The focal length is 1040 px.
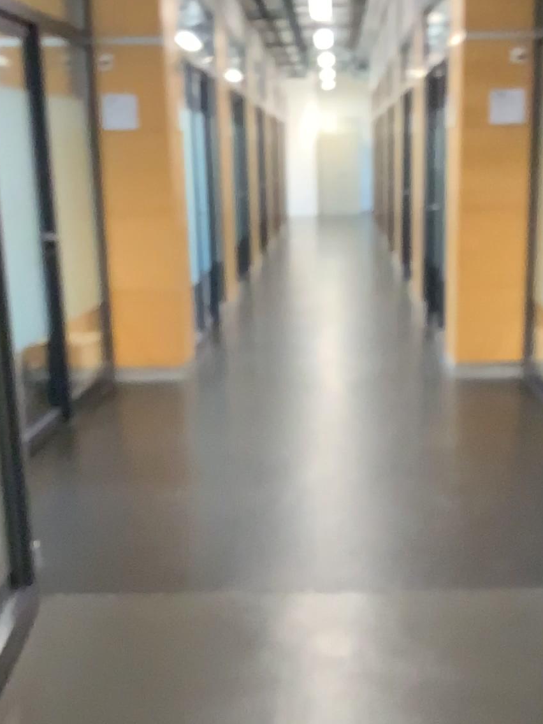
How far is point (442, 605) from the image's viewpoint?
3293 millimetres

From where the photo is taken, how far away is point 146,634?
3156 millimetres

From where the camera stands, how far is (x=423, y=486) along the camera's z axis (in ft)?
14.7

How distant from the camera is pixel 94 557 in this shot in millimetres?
3784

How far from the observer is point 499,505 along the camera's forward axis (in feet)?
13.8

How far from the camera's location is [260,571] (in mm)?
3619

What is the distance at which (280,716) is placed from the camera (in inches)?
105
